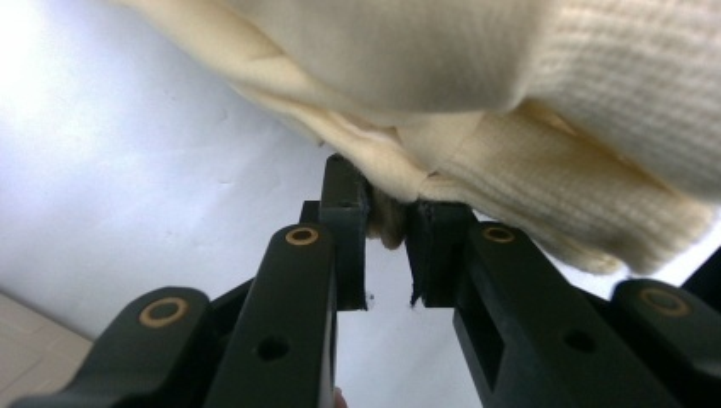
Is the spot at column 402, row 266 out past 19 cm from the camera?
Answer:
nope
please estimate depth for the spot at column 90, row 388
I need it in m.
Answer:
about 0.045 m
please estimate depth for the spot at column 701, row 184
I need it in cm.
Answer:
about 6.1 cm
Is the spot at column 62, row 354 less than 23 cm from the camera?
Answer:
yep
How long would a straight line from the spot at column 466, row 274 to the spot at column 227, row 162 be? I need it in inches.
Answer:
about 3.5 in
